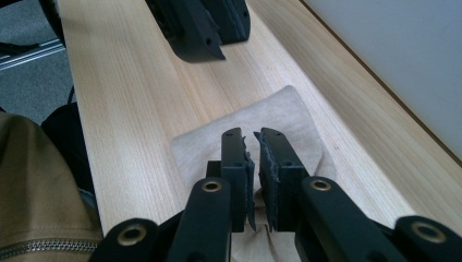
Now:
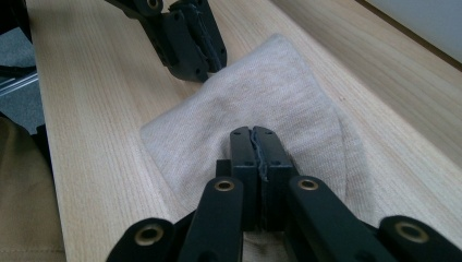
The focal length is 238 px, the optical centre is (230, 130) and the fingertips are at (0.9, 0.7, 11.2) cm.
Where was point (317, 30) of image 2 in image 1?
[322, 82]
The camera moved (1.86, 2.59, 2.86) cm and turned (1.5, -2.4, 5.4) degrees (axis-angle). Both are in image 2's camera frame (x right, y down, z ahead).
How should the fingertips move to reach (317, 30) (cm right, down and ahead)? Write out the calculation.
Match in image 1: (322, 82)
Lens distortion: small
With the camera's turn undone = (322, 82) rotated by (-1.5, 2.4, -5.4) degrees = (328, 79)
Parallax in y = 79 - 30 = 49 px
Pixels from centre = 79 - 130 = -51 px
Depth = (focal length * move down - pixels from centre * move ahead) / parallax = (238 * 2.59 - (-51) * 2.86) / 49 = (616.42 - (-145.86)) / 49 = 762.28 / 49 = 15.6 cm
Right of the camera ~ 5.8 cm
Down from the camera ~ -6.7 cm
Offset = (right, down, depth) - fingertips = (5.8, -6.7, 15.6) - (0.9, 0.7, 11.2) = (4.9, -7.4, 4.4) cm
Between the fingers? no
